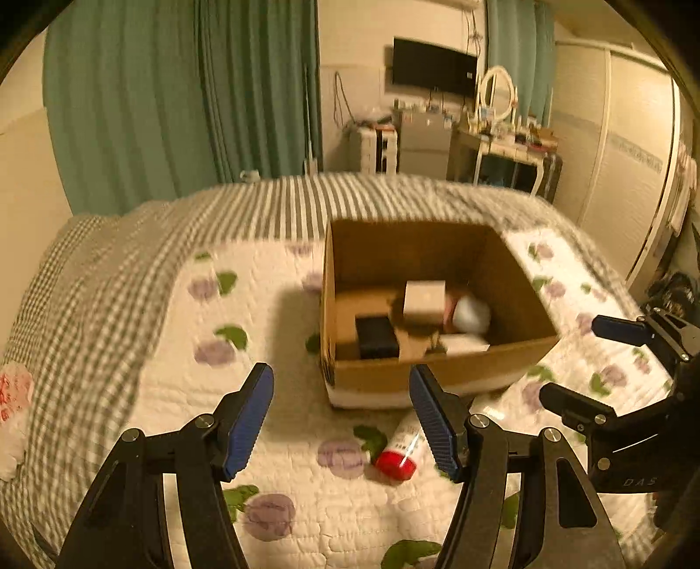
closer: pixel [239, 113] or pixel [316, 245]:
pixel [316, 245]
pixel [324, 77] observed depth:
155 centimetres
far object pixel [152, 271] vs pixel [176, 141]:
pixel [176, 141]
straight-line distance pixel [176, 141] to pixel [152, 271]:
148 centimetres
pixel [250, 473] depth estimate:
19 centimetres
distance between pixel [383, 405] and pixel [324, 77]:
224 centimetres
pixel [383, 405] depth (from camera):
23 centimetres
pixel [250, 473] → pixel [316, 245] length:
33 centimetres
